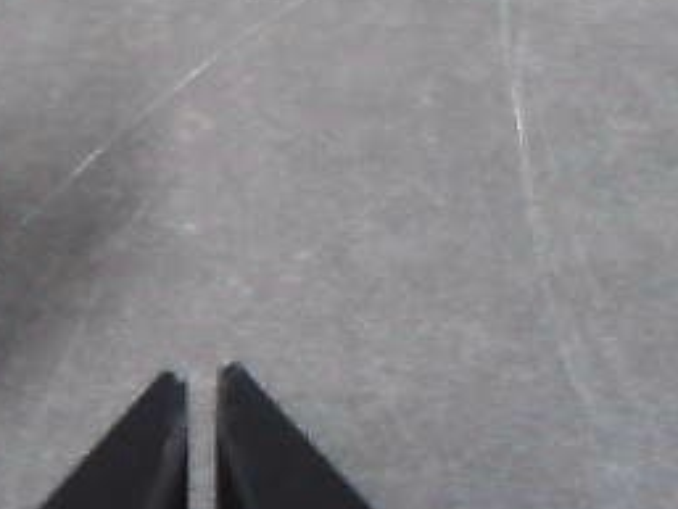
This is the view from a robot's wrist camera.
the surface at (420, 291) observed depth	326 millimeters
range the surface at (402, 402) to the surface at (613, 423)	50 millimeters
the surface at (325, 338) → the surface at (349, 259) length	33 millimeters
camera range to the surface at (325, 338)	307 millimeters
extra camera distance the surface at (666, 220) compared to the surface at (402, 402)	73 millimeters
